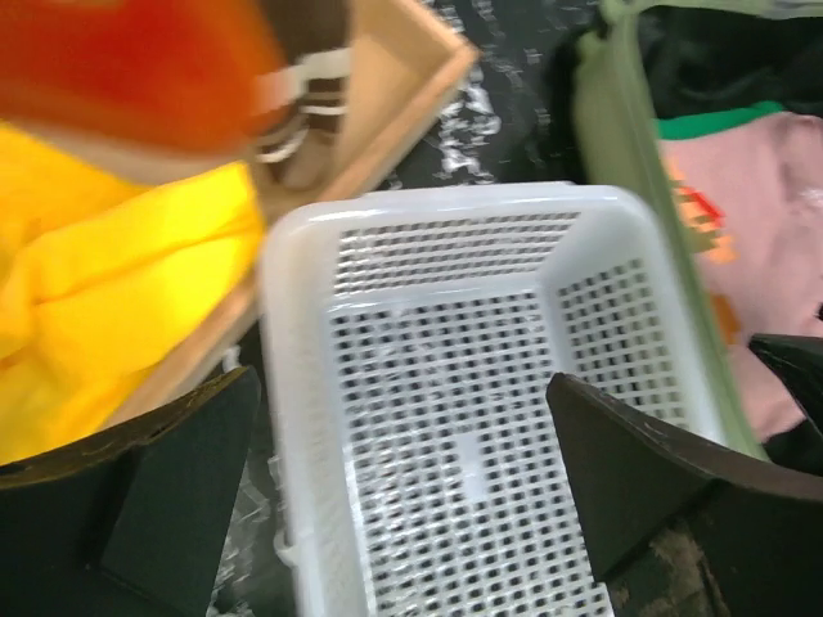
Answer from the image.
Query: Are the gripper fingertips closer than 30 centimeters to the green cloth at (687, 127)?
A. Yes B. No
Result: B
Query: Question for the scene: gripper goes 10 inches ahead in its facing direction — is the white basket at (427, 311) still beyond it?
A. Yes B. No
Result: B
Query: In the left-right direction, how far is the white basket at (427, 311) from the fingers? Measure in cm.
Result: Right: 1.2 centimeters
